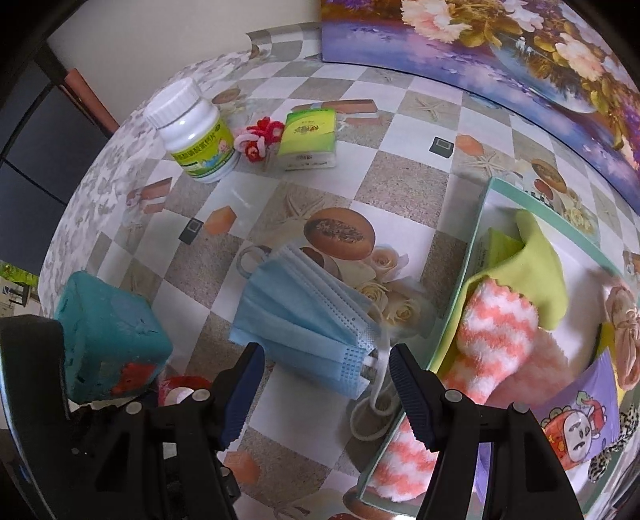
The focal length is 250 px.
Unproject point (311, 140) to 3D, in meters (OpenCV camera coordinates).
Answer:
(-0.011, -0.116, 0.179)

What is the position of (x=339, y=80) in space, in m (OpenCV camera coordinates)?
(0.020, -0.258, 0.238)

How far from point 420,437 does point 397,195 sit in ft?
0.542

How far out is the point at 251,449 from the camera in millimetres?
142

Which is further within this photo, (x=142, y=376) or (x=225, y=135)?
(x=225, y=135)

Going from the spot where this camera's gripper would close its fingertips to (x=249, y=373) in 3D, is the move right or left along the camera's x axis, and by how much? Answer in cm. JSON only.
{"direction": "left", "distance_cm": 3.2}

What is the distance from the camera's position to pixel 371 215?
0.177 m

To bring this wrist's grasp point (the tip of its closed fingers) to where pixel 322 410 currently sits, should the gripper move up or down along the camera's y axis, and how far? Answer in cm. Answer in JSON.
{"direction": "down", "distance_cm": 4.7}

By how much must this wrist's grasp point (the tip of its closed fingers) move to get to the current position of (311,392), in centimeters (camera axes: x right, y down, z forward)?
(-0.9, 3.6, 2.0)

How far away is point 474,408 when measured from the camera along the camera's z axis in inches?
2.48

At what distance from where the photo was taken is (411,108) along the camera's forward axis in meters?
0.205

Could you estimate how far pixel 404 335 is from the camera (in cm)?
15.0

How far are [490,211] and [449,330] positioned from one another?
11.5 centimetres

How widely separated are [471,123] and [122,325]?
1.198ft

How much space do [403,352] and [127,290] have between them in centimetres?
26.0

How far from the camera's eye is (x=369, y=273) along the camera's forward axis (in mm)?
165

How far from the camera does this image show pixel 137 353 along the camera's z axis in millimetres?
131

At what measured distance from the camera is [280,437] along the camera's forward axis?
0.143 meters

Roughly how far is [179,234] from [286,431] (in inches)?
7.61

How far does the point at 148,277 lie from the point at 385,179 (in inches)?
9.28

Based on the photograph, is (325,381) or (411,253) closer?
(325,381)

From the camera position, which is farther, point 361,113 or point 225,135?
point 361,113

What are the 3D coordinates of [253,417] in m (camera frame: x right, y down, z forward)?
(-0.049, 0.095, 0.149)

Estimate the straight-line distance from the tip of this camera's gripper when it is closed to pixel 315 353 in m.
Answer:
0.008

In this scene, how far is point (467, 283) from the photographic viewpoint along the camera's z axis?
0.402ft

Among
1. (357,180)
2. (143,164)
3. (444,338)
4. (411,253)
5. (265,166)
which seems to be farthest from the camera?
(143,164)

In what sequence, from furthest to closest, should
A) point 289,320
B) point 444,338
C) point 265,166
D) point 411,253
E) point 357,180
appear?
point 265,166 > point 357,180 > point 411,253 > point 289,320 > point 444,338
